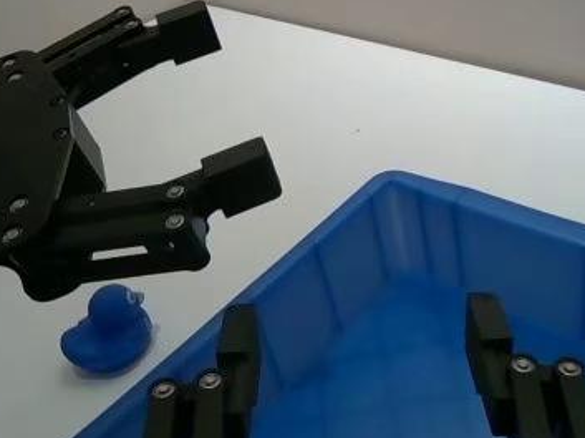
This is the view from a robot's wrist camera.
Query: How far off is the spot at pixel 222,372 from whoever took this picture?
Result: The camera is 6.3 in from the spot at pixel 222,372.
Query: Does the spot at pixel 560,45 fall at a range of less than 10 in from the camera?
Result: no
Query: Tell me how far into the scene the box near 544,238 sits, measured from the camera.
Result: The depth is 12.3 in.
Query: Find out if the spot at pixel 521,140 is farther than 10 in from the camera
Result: yes
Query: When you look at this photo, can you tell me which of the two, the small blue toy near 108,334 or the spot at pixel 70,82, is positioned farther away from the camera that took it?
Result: That's the small blue toy near 108,334.
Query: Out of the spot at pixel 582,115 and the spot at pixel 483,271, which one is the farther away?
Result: The spot at pixel 582,115 is further.
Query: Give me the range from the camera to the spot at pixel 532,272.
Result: About 13.0 in.
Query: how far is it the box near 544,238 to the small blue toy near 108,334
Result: Roughly 9.9 in.
